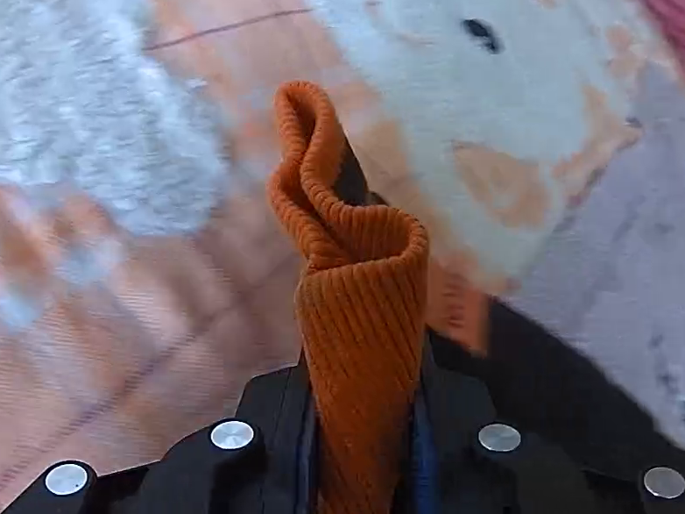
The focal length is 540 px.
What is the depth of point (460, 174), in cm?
22.8
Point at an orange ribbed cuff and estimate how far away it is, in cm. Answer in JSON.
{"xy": [361, 296], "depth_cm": 8.4}
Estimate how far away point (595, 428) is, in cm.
19.4
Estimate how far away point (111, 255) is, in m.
0.12
